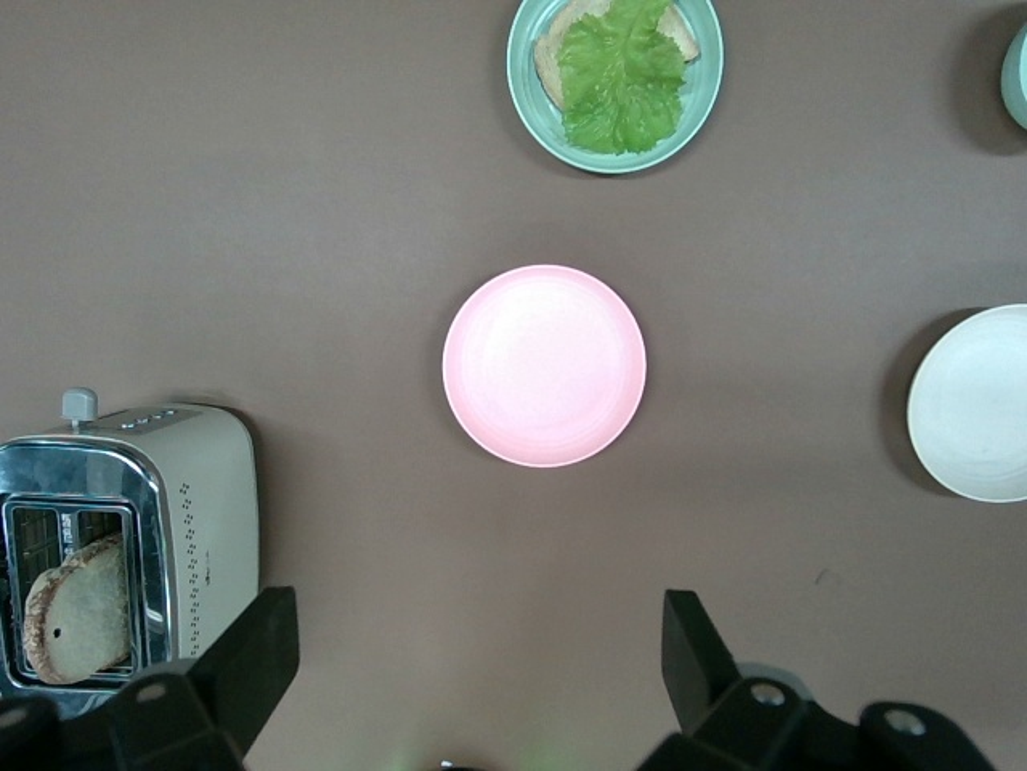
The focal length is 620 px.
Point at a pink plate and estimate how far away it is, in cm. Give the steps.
Position in the image: (546, 368)
Endpoints: (442, 366), (645, 366)
Size in pixels = 645 - 442 = 203 px
Real size ≈ 20.0 cm
Distance from the camera = focal length · real size / size in pixels = 620 · 20.0 / 203 = 61.1 cm
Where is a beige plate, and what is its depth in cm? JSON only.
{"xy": [973, 405], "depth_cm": 60.8}
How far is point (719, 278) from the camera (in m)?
0.613
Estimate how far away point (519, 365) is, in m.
0.628
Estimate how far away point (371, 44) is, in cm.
58.6
